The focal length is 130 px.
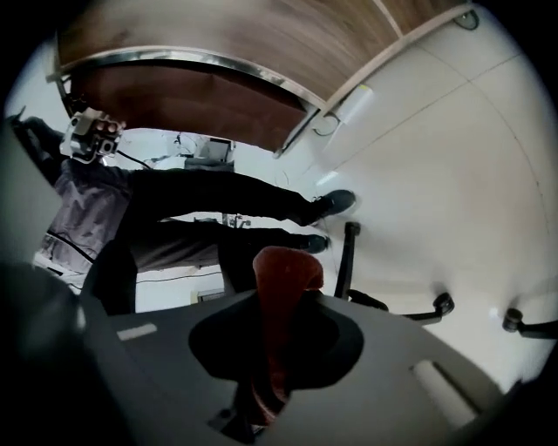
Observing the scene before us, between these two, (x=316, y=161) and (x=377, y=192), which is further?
(x=316, y=161)

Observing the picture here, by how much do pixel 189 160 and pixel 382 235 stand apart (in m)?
2.88

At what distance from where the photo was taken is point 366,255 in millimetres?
454

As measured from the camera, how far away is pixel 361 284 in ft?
1.52

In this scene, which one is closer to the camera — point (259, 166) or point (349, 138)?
point (349, 138)

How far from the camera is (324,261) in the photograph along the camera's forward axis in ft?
2.06

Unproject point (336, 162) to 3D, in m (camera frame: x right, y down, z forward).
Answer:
(0.264, -0.284, 0.551)

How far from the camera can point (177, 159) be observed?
189.9 cm

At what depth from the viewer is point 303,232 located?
74.4cm

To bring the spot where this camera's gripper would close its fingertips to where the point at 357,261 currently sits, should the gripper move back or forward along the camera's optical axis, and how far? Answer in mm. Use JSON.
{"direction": "forward", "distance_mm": 379}

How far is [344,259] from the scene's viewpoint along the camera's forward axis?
37.7 centimetres

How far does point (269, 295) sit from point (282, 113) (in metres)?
0.57

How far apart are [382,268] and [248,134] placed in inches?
29.61

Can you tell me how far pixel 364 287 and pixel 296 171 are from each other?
722mm

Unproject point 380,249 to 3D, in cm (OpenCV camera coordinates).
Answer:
(36.9, 9.6, 41.0)

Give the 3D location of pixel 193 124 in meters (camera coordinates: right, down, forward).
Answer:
(-0.330, -0.377, 0.372)

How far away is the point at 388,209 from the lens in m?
0.39

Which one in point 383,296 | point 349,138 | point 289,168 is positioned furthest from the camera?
point 289,168

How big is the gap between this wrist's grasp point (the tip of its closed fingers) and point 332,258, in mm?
557

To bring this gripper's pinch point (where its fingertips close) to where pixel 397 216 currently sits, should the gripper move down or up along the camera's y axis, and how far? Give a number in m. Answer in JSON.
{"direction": "up", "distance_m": 0.077}

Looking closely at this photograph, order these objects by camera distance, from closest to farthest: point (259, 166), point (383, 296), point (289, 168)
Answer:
point (383, 296) → point (289, 168) → point (259, 166)

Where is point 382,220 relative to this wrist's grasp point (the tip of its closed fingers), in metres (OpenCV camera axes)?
(0.376, -0.063, 0.299)

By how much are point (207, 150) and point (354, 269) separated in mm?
3388

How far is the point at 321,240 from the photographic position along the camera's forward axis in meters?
0.58

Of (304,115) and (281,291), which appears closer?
(281,291)

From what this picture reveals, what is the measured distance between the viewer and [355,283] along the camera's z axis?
486 mm

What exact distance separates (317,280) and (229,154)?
3.12 meters
